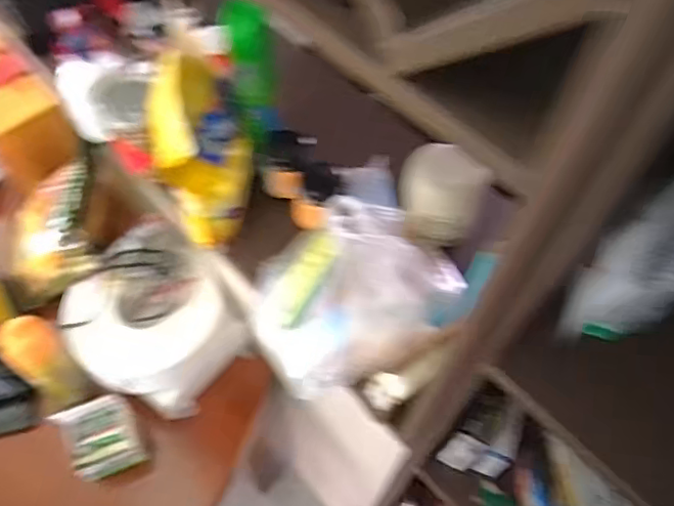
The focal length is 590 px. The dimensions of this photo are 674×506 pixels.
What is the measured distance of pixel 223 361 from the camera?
0.968 m

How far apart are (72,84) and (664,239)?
798 millimetres

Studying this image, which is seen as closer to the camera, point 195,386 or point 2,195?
point 195,386

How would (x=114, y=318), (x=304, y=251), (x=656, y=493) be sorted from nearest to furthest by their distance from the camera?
(x=656, y=493) → (x=304, y=251) → (x=114, y=318)

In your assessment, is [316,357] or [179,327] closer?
[316,357]

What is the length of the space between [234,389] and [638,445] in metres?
0.601

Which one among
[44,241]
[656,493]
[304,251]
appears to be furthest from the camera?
[44,241]

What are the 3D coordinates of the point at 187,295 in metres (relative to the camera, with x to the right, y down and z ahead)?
(-0.230, 0.065, 0.903)

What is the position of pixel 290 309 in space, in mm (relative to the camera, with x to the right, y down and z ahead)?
(-60, 74, 768)

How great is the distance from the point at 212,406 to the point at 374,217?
46.8 centimetres

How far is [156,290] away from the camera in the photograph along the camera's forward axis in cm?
88.3

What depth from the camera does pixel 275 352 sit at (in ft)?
2.511

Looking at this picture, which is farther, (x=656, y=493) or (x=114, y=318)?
(x=114, y=318)

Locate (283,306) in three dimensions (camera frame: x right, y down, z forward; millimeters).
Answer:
(-70, 71, 774)

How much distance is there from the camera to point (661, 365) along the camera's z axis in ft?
2.120

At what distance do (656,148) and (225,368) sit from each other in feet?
2.408

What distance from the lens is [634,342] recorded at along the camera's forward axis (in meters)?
0.679

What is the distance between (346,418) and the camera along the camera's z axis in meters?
1.172

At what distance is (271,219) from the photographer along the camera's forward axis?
3.103ft

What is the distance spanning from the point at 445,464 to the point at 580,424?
18.9cm

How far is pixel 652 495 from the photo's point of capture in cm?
63.5

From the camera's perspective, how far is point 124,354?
890 mm

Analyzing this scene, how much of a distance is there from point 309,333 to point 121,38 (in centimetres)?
57.8
